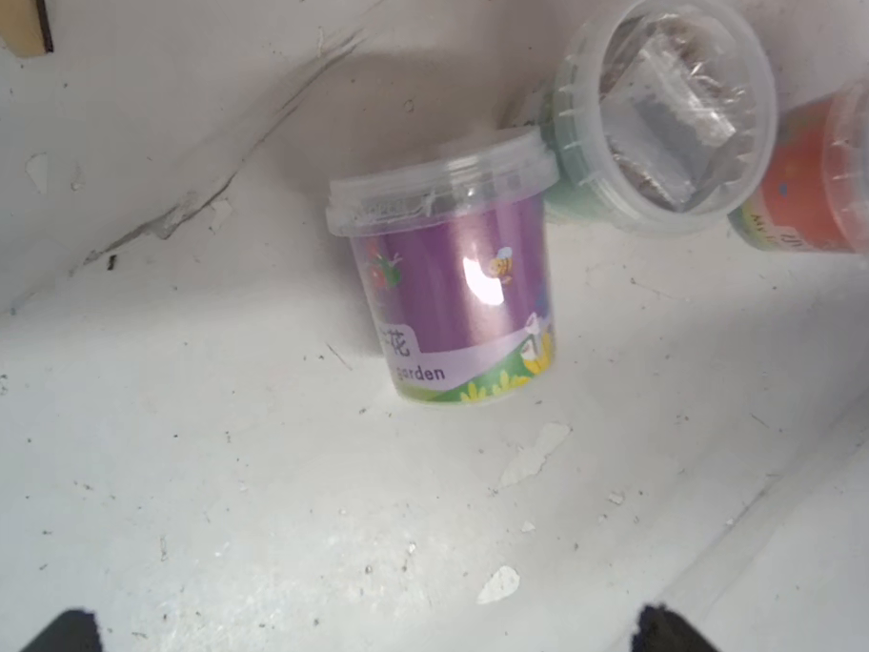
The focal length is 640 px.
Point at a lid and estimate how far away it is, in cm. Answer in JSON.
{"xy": [495, 167], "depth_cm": 17.3}
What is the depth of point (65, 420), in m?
0.201
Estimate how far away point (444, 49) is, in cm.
23.7
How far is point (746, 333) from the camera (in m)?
0.275
